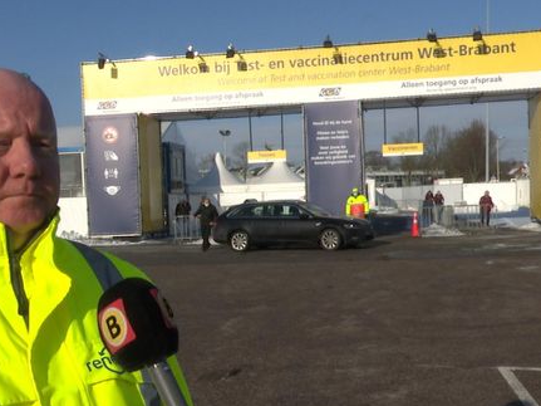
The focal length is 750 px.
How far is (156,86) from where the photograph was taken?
26.7 metres

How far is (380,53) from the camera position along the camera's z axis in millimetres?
25897

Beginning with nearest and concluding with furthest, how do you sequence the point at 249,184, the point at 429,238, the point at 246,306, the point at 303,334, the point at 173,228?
1. the point at 303,334
2. the point at 246,306
3. the point at 429,238
4. the point at 173,228
5. the point at 249,184

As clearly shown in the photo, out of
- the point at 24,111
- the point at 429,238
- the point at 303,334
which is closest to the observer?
the point at 24,111

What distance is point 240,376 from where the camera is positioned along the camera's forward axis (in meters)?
6.80

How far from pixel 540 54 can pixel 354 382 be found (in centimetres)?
2155

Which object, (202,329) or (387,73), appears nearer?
(202,329)

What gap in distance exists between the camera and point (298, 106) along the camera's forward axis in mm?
26481

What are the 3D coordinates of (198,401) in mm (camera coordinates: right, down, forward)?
(-578, 1602, 5999)

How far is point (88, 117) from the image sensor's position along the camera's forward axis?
88.1 feet

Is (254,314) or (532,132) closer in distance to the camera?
(254,314)

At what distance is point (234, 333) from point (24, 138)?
7.40m

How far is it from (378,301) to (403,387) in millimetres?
4830

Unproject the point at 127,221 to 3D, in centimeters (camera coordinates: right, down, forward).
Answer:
(-515, 68, 2682)

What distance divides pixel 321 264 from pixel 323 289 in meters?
4.12

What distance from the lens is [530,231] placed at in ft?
83.5

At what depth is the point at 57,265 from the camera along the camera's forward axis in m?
1.66

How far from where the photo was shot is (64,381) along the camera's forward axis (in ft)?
4.99

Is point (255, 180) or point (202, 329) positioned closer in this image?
point (202, 329)

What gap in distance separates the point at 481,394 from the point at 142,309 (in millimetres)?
5251

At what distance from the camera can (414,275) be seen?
13906 mm

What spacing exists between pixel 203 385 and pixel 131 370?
5.37 m

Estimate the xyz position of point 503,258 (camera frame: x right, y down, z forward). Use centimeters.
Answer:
(510, 121, 1666)
